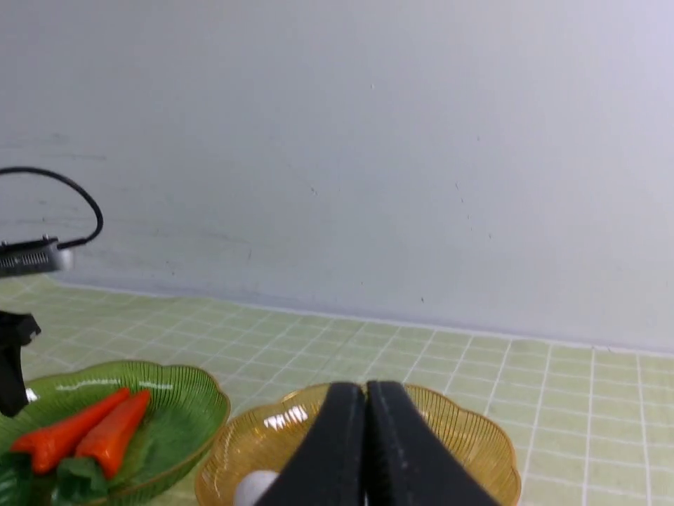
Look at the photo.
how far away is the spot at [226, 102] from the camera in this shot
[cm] Close to 86.2 cm.
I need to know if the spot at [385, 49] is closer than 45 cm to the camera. no
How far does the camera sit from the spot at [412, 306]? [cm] 86.5 cm.
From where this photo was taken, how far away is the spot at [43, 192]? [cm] 103.2 cm from the camera.
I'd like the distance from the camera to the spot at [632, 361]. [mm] I'd estimate 741 mm.
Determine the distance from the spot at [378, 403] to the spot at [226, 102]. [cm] Looks like 80.7 cm.
